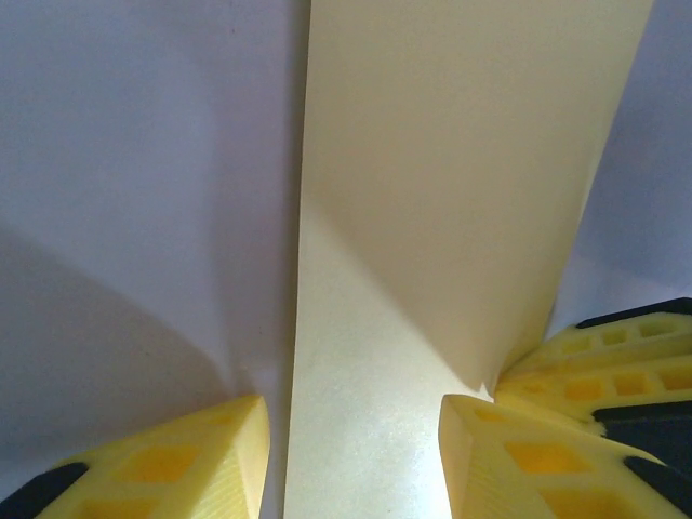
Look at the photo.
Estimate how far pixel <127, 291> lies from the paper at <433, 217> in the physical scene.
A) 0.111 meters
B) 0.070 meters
B
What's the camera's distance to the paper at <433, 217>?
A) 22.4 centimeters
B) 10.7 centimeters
B
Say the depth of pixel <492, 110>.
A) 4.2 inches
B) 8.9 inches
A
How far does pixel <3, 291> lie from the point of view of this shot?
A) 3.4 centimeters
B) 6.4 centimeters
B
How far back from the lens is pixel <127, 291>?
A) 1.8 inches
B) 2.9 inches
B
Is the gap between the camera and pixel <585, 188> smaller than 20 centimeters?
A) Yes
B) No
A
